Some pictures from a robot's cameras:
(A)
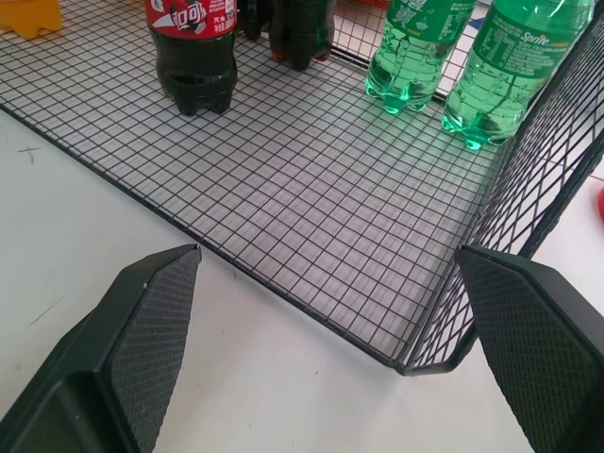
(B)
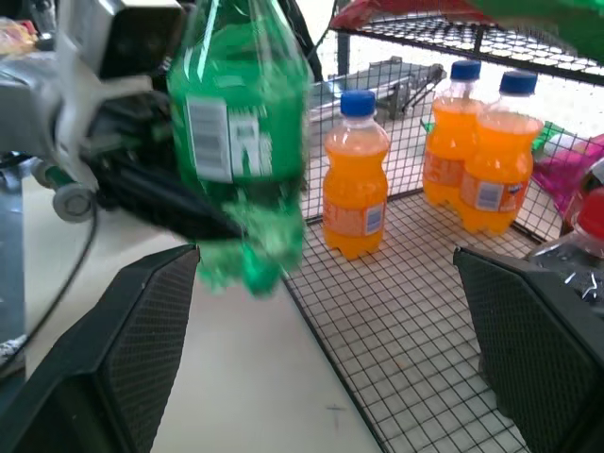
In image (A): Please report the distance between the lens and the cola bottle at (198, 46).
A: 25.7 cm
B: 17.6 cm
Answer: A
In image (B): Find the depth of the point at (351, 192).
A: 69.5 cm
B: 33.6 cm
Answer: B
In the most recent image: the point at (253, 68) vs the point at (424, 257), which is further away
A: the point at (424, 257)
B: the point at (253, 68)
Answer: A
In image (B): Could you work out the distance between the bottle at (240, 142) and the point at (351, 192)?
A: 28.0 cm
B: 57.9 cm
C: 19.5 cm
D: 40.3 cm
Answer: C
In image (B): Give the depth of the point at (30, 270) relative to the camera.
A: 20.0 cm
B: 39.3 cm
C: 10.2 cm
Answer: B
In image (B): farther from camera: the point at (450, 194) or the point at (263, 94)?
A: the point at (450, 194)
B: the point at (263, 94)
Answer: A
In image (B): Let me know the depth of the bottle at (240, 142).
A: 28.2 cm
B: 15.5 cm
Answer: B
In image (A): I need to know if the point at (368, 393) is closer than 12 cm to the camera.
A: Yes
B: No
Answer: B
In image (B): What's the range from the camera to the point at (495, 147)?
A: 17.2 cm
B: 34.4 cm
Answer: B
